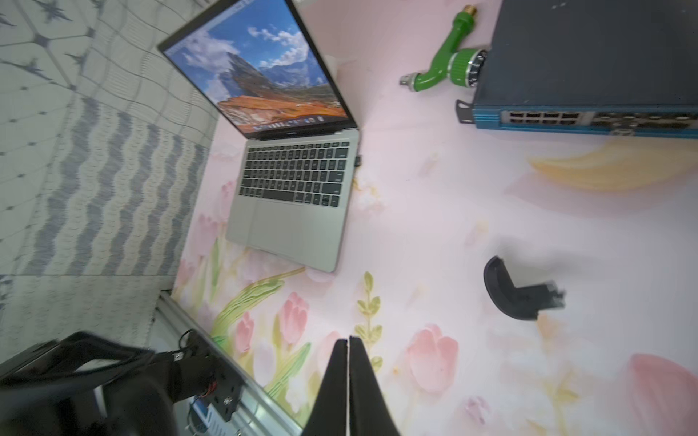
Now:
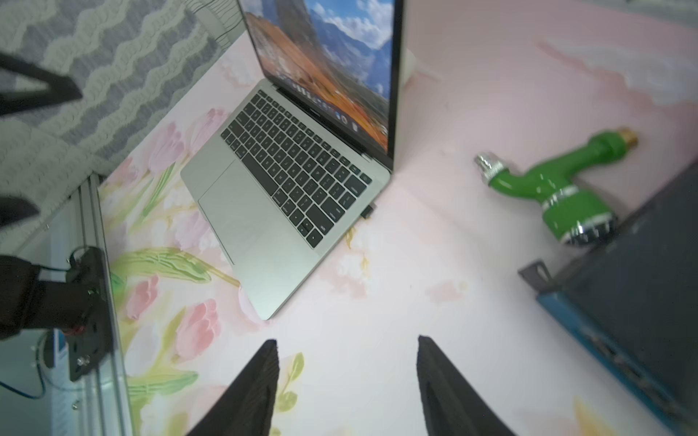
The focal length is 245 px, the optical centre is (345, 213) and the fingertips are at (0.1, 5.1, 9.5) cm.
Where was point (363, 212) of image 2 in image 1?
[355, 163]
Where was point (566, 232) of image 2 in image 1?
[465, 78]
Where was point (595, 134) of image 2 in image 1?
[453, 19]
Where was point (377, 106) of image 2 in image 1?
[325, 91]
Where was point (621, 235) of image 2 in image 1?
[488, 54]
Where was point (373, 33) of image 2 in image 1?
[299, 52]
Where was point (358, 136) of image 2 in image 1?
[325, 123]
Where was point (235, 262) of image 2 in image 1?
[293, 257]
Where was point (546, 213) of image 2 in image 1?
[451, 78]
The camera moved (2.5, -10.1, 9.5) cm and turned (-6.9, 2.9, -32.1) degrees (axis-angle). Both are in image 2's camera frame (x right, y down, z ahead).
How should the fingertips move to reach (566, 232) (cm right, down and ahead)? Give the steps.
Match in image 1: (465, 78)
Lens distortion: small, but non-square pixels can throw off triangulation
Depth by eye ≈ 18.6 cm
Right of the camera = (x - centre x) · depth / focal length = (566 - 345) · 18.6 / 245 = 16.8 cm
Down from the camera = (y - centre y) · depth / focal length = (232 - 213) · 18.6 / 245 = 1.4 cm
Offset = (right, down, depth) - fingertips = (16.8, 1.4, 18.6) - (0.1, 5.1, 9.5) = (16.7, -3.7, 9.1) cm
Between the fingers? no
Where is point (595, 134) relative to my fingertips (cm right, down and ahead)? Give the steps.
Match in image 1: (453, 19)
Lens distortion: small, but non-square pixels can throw off triangulation
Depth by eye ≈ 20.8 cm
Right of the camera ≈ 21.3 cm
Down from the camera ≈ -6.2 cm
Offset = (right, down, depth) - fingertips = (21.3, -6.2, 20.8) - (0.1, 5.1, 9.5) = (21.2, -11.3, 11.3) cm
Between the fingers? no
